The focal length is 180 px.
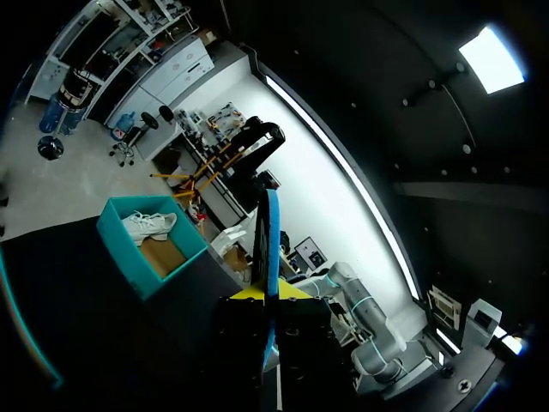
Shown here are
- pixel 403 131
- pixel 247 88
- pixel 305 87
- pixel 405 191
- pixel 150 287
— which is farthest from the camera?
pixel 247 88

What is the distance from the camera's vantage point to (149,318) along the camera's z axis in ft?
1.22

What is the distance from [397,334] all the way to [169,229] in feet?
3.06

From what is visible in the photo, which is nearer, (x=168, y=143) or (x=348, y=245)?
(x=168, y=143)

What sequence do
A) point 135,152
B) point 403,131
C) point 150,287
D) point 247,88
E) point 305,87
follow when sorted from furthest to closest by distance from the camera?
1. point 247,88
2. point 305,87
3. point 135,152
4. point 403,131
5. point 150,287

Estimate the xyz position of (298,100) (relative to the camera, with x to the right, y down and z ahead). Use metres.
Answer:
(0.422, -1.844, 2.638)

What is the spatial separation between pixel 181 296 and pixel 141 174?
2.26 metres

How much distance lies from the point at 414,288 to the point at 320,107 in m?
4.32

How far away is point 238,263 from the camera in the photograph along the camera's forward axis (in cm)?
263.1

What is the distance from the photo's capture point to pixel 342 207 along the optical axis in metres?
3.22

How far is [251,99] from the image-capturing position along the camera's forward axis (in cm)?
305.0

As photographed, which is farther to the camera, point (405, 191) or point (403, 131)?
point (405, 191)

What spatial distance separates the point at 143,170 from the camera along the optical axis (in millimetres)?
2141

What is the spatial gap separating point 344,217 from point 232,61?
139.92 inches

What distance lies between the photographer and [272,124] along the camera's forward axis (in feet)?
6.96

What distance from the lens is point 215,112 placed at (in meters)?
3.05

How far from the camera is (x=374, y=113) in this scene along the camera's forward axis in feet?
7.27

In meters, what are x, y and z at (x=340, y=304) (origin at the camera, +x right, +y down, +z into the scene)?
(1.283, 1.772, 2.928)

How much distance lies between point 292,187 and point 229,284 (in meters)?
2.46

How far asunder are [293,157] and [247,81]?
190.9 centimetres

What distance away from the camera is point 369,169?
276.1cm

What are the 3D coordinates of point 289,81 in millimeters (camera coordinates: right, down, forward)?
(292, -2292, 2615)
